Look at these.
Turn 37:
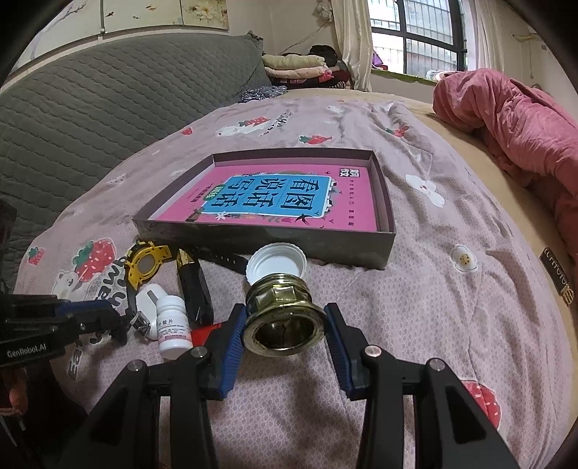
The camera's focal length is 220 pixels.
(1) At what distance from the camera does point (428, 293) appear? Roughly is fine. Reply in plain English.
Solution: That's 16 cm.
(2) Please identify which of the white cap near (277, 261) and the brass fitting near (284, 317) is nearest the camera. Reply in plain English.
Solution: I'd say the brass fitting.
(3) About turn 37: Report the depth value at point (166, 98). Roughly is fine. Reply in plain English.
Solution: It's roughly 68 cm from the lens.
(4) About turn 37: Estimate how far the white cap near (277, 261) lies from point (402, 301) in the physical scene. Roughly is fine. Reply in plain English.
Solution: The distance is about 11 cm.
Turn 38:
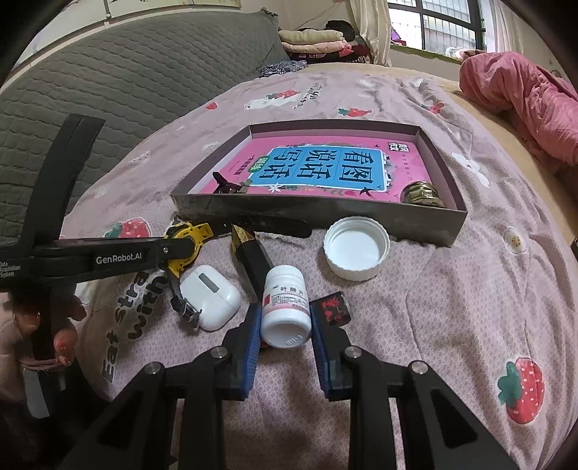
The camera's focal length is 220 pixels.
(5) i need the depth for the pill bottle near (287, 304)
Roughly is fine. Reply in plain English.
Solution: About 11 cm.
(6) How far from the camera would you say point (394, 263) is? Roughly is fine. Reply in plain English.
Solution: Roughly 16 cm from the viewpoint.
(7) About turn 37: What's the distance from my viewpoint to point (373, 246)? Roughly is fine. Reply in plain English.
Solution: Somewhere near 18 cm.
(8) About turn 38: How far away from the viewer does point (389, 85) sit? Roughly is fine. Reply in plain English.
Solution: Roughly 50 cm from the viewpoint.
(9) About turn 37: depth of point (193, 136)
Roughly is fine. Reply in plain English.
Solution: The depth is 58 cm.
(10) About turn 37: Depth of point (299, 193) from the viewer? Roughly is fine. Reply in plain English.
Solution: It's 29 cm away.
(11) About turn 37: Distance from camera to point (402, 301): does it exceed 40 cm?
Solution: no
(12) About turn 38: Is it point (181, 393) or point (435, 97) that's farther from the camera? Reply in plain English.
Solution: It would be point (435, 97).
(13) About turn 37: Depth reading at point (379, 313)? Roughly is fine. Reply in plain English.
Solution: I'd estimate 14 cm.
